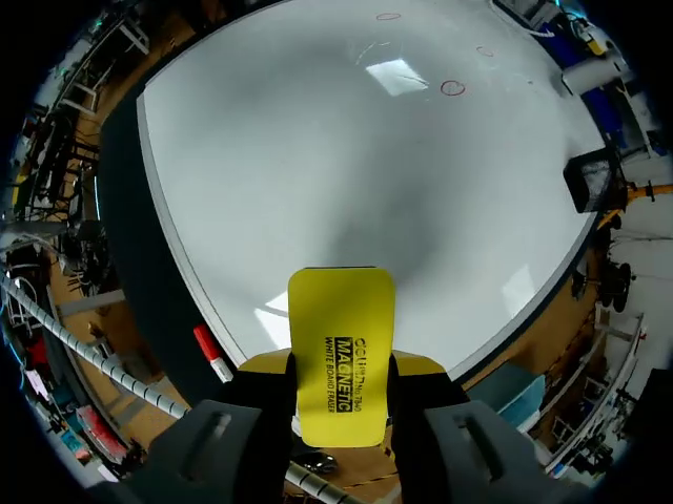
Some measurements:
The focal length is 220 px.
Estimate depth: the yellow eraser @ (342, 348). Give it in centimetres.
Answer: 9.0 cm
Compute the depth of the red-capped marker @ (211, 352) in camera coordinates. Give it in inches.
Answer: 7.1 in
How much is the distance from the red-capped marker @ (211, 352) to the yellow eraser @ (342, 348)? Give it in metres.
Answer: 0.169 m
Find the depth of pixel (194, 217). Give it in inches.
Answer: 6.9 in
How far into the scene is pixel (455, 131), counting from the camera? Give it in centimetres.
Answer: 17.7 cm
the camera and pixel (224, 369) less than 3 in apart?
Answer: no
